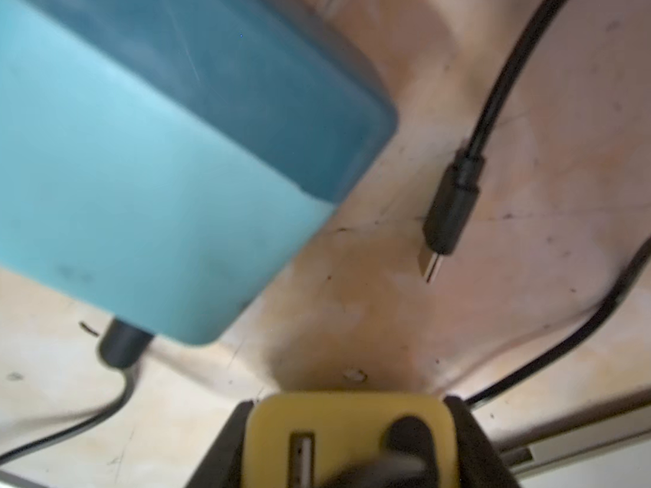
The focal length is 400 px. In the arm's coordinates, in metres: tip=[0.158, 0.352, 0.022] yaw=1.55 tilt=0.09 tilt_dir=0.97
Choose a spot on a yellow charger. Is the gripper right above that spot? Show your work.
Yellow charger: at (351, 425)
Going straight down, the gripper lands at: (343, 383)
Gap right in the picture ≈ 0.000 m
Gap up in the picture ≈ 0.018 m (measured parallel to the ground, though from here the point appears below the landing spot)
Picture right, in the arm's axes = (cos(yaw), sin(yaw)) = (cos(1.55), sin(1.55)) = (0.021, 1.000)
Picture up, in the arm's axes = (-sin(yaw), cos(yaw)) = (-1.000, 0.021)
Move = gap right · picture right + gap up · picture up = 0.000 · (0.021, 1.000) + 0.018 · (-1.000, 0.021) = (-0.018, 0.000) m
Goal = tip + move = (0.158, 0.352) + (-0.018, 0.000) = (0.140, 0.352) m
Distance to move = √((-0.018)² + 0.000²) = 0.018 m
Lined up (within 0.02 m)? 0.018 < 0.02, so yes
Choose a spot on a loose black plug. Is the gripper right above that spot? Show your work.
Loose black plug: at (449, 204)
Going straight down, the gripper lands at: (343, 383)
Gap right in the picture ≈ 0.019 m
Gap up in the picture ≈ 0.055 m
Picture right, in the arm's axes = (cos(yaw), sin(yaw)) = (cos(1.55), sin(1.55)) = (0.021, 1.000)
Picture up, in the arm's axes = (-sin(yaw), cos(yaw)) = (-1.000, 0.021)
Move = gap right · picture right + gap up · picture up = 0.019 · (0.021, 1.000) + 0.055 · (-1.000, 0.021) = (-0.055, 0.020) m
Goal = tip + move = (0.158, 0.352) + (-0.055, 0.020) = (0.103, 0.372) m
Distance to move = √((-0.055)² + 0.020²) = 0.059 m
Lined up (within 0.02 m)? 0.059 ≥ 0.02, so no
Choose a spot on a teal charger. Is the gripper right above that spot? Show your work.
Teal charger: at (154, 124)
Going straight down, the gripper lands at: (343, 383)
Gap right in the picture ≈ -0.022 m
Gap up in the picture ≈ 0.077 m
Picture right, in the arm's axes = (cos(yaw), sin(yaw)) = (cos(1.55), sin(1.55)) = (0.021, 1.000)
Picture up, in the arm's axes = (-sin(yaw), cos(yaw)) = (-1.000, 0.021)
Move = gap right · picture right + gap up · picture up = -0.022 · (0.021, 1.000) + 0.077 · (-1.000, 0.021) = (-0.077, -0.020) m
Goal = tip + move = (0.158, 0.352) + (-0.077, -0.020) = (0.081, 0.332) m
Distance to move = √((-0.077)² + (-0.020)²) = 0.080 m
Lined up (within 0.02 m)? 0.080 ≥ 0.02, so no
